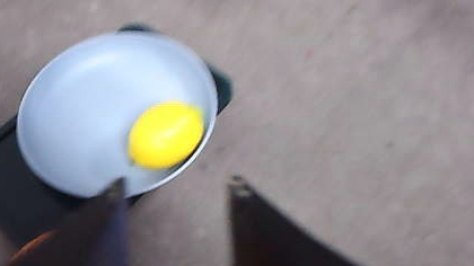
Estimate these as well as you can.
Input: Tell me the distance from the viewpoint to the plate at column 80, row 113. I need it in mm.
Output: 558 mm
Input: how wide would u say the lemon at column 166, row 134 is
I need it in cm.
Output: 7.0 cm
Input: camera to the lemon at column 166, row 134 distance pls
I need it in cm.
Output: 47.5 cm
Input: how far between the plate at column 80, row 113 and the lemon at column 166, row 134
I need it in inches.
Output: 5.0 in
